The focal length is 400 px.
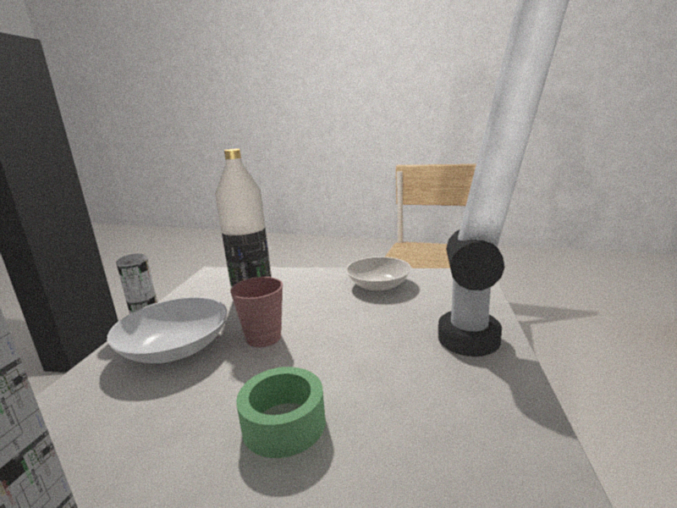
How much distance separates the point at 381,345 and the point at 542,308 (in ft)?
6.287

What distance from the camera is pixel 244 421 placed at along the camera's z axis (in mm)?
451

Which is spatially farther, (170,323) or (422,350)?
(170,323)

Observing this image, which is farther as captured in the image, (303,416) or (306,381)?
(306,381)

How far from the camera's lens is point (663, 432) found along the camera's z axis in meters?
1.370

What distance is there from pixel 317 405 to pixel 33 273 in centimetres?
183.6

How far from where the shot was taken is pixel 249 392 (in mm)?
489

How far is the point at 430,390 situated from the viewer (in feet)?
1.782

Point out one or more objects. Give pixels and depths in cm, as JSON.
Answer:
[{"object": "bowl", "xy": [378, 273], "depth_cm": 92.3}, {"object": "cup", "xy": [259, 310], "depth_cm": 63.7}, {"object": "bottle", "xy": [242, 221], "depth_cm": 75.9}]

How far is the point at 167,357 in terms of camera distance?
60.2 centimetres

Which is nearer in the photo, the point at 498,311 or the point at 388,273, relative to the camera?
the point at 498,311

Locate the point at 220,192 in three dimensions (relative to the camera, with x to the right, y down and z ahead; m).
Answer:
(-0.223, -0.116, 0.750)

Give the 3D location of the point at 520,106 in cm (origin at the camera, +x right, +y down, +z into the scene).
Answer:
(22.8, -18.5, 49.8)

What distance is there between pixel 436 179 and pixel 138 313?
1487 millimetres

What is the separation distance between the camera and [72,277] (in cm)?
191.0

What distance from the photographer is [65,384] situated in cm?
60.6

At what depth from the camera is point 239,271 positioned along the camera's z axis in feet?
2.600

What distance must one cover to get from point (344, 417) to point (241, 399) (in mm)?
131
